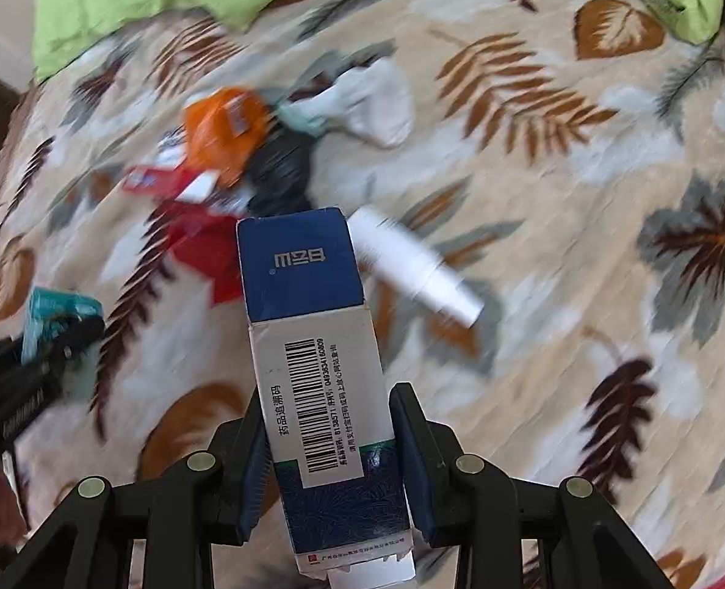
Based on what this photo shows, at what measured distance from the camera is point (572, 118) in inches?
9.53

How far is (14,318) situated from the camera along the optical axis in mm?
307

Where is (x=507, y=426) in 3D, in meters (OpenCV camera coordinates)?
(0.090, 0.081, 0.208)

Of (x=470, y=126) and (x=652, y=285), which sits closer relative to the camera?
(x=652, y=285)

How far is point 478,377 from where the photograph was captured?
220 millimetres

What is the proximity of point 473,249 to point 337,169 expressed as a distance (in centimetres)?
11.5

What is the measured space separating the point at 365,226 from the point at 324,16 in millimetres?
265

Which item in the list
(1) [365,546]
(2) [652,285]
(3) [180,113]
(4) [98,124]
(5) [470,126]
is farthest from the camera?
(4) [98,124]

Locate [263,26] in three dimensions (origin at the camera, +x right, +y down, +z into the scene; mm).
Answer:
(-103, -297, 326)

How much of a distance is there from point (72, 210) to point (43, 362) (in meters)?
0.257

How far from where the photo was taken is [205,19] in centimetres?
34.3

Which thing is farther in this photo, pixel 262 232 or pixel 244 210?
pixel 244 210

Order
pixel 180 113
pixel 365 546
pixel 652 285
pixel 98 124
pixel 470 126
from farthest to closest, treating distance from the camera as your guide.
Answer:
pixel 98 124 → pixel 180 113 → pixel 470 126 → pixel 652 285 → pixel 365 546

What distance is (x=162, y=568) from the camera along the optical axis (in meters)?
0.044

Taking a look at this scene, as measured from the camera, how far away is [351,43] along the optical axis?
29.5 cm

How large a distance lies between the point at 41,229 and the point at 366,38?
1.398 feet

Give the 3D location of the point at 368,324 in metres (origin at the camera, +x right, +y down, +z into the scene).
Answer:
(0.002, 0.008, 0.106)

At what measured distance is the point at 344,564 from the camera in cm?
8.9

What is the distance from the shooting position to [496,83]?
261 millimetres

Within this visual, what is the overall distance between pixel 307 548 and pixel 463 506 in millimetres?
50

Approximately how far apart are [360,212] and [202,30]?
1.136ft

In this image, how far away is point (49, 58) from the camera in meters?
0.365

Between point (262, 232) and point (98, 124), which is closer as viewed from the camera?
point (262, 232)
